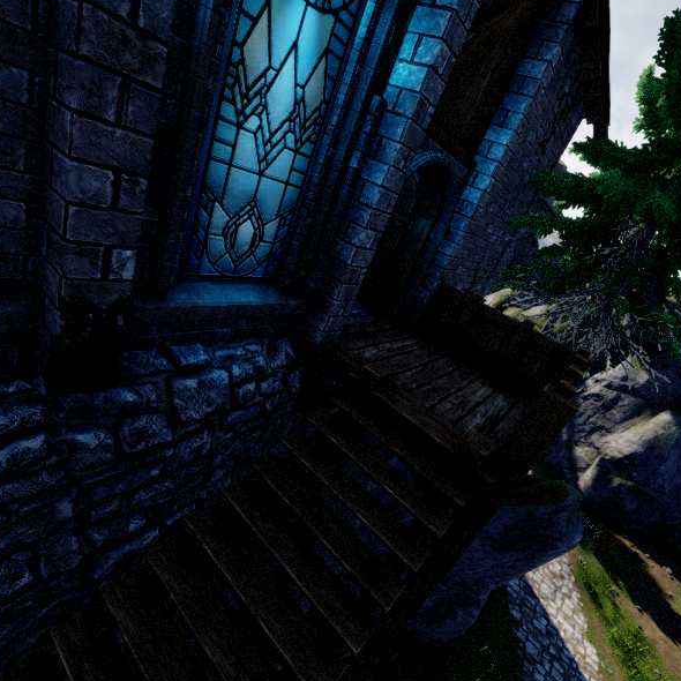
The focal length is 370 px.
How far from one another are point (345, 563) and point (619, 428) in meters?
23.5

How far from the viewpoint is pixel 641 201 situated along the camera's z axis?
261 inches

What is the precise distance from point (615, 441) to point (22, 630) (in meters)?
24.9

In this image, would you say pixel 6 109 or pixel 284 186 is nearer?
pixel 6 109

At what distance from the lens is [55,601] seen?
3383mm

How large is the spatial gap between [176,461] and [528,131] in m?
8.66

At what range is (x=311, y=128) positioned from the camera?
12.4 feet

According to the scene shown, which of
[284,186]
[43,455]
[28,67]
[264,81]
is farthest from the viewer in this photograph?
[284,186]

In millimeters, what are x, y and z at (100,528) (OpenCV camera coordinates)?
(-2210, 1736, 3375)

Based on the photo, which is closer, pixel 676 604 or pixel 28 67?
pixel 28 67

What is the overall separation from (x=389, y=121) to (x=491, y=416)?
4.04 metres

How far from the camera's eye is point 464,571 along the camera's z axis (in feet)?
24.6

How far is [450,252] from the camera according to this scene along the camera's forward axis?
22.7ft

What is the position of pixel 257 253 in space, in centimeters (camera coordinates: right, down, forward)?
(-91, -96, 412)

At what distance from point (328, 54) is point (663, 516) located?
25.0 metres

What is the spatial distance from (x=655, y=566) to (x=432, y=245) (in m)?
20.5

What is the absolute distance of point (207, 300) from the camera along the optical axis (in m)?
3.68

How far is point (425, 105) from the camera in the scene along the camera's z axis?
13.5 feet

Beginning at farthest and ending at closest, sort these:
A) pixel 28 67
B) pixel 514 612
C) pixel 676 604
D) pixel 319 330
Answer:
1. pixel 676 604
2. pixel 514 612
3. pixel 319 330
4. pixel 28 67

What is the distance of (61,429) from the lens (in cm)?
288

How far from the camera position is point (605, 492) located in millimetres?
19193

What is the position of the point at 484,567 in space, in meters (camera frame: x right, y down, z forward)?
(2.94, 4.65, 7.40)

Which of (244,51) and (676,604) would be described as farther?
(676,604)
